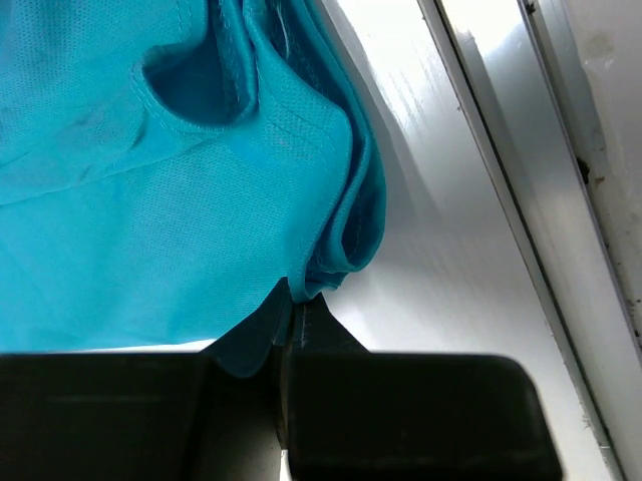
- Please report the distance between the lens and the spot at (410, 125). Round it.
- 13 cm
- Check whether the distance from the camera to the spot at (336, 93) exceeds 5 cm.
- Yes
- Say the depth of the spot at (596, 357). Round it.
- 14 cm
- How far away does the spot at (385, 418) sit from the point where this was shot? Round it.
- 3 cm
